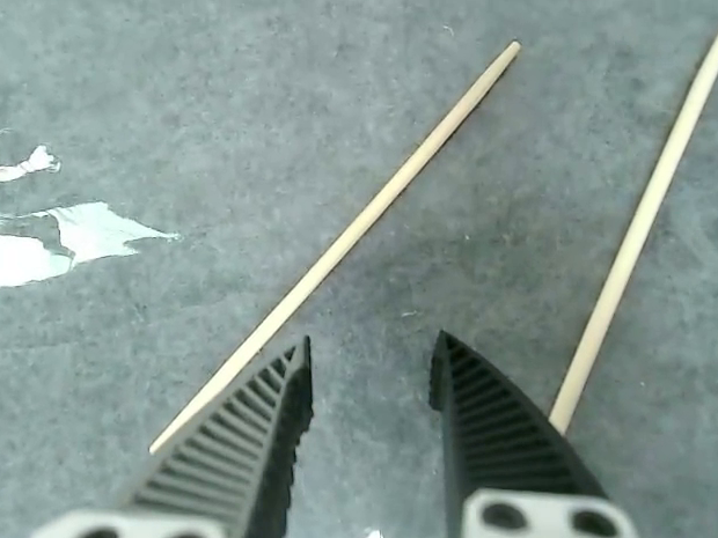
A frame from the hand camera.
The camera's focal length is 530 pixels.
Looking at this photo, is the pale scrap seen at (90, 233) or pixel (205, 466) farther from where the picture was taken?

The pale scrap seen at (90, 233).

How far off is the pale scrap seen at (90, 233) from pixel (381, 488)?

11.8 cm.

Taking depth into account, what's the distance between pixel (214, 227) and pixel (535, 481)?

11.5 cm.

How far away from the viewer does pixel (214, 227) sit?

16.0 cm.

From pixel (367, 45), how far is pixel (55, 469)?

16.1 cm.

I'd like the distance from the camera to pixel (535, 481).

8.1 cm.

